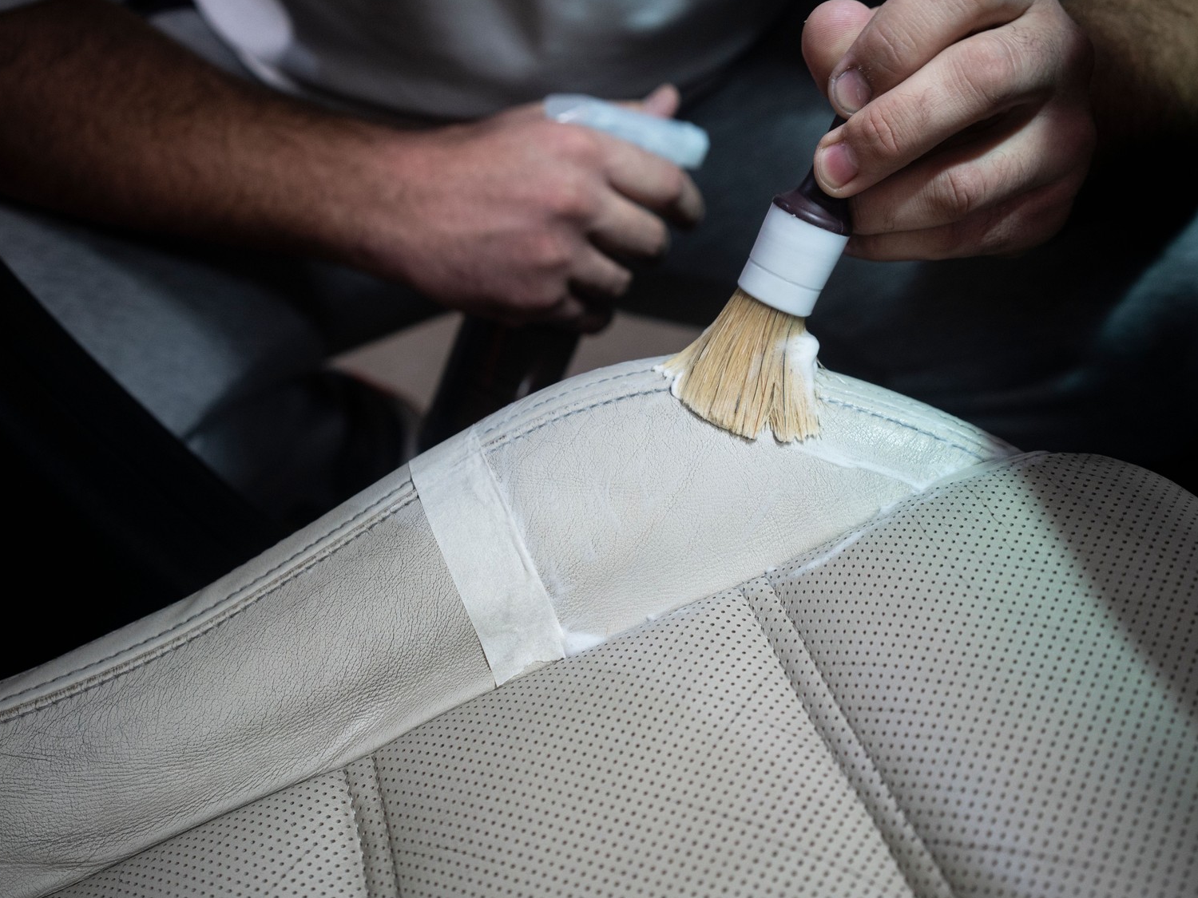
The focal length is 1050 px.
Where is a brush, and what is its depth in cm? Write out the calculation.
Position in the image: (767, 324)
Edges: (727, 429), (838, 119)
Size in pixels = √((838 - 727)² + (429 - 119)²) = 329 px
Physical size ≈ 10.5 cm
Distance = focal length × physical size / size in pixels = 1050 × 10.5 / 329 = 33.5 cm
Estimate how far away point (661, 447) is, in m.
0.329
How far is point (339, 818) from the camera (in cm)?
31.3
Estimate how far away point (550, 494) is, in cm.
32.6
